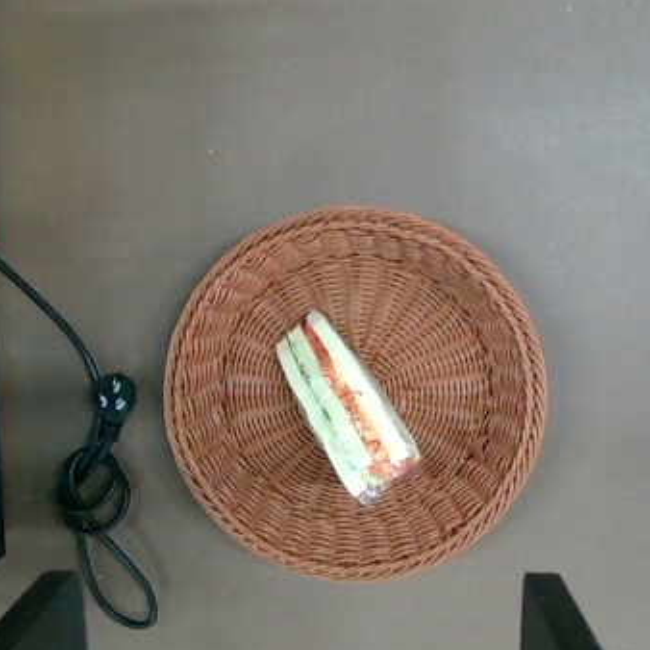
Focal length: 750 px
Which way is the round reddish-brown basket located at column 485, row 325 from the gripper, left or right?
a) right b) left
a
Where along the depth axis is the round reddish-brown basket, counting from the camera?
a) 588mm b) 855mm
a
Distance the end effector must still advance to come level with the sandwich?
a) 358mm b) 705mm c) 1385mm
a
